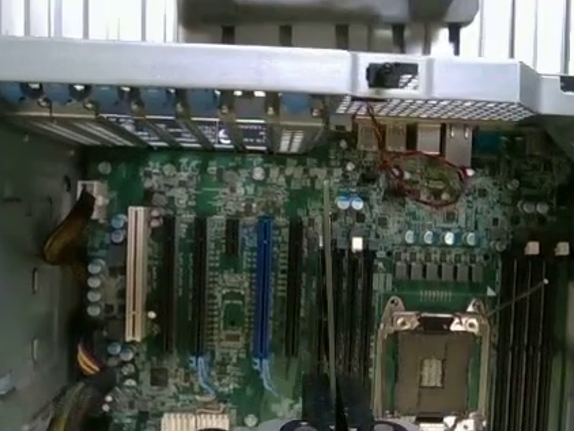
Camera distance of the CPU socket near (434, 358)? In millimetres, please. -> 358 millimetres
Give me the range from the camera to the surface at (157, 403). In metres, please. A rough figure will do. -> 0.35 metres
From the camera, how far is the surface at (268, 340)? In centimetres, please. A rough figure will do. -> 35 centimetres
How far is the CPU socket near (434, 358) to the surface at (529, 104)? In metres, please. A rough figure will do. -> 0.20 metres
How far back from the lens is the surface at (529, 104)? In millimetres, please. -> 217 millimetres
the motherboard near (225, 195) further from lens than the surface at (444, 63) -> Yes
